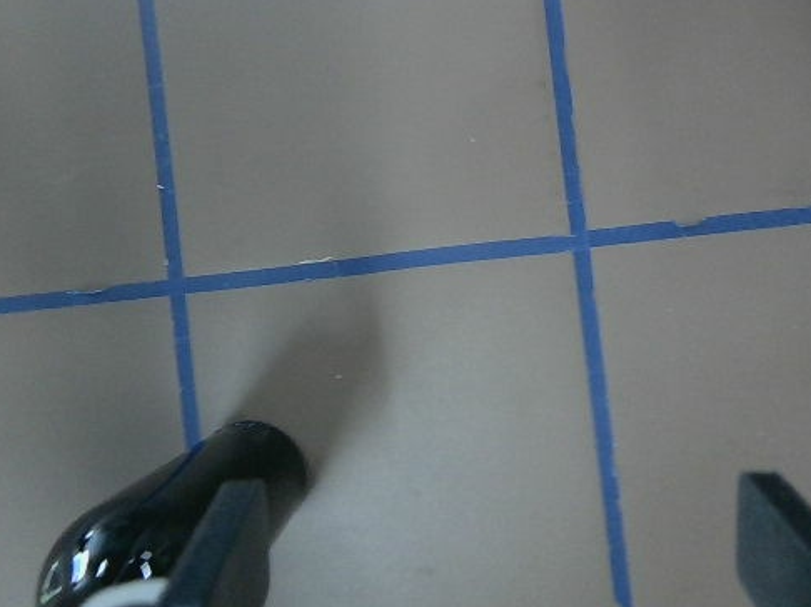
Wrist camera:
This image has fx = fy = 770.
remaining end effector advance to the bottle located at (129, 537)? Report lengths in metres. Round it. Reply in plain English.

Moving straight along its axis, the tool tip reaches the level of the bottle located at (129, 537) after 0.14 m.

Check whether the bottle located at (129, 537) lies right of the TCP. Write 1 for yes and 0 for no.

0

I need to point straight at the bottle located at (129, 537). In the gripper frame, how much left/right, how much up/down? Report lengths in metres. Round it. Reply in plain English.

The alignment correction needed for the bottle located at (129, 537) in the gripper's own frame is 0.14 m to the left and 0.09 m down.

